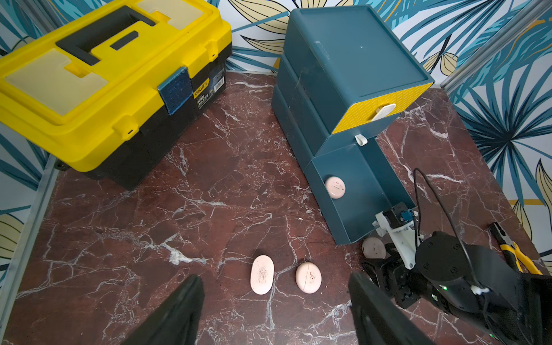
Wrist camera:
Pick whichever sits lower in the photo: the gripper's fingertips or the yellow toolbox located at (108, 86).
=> The gripper's fingertips.
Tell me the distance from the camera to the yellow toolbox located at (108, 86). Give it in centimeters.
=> ~25.9 centimetres.
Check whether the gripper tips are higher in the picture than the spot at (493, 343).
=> Yes.
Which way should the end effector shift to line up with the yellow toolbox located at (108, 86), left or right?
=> Left.
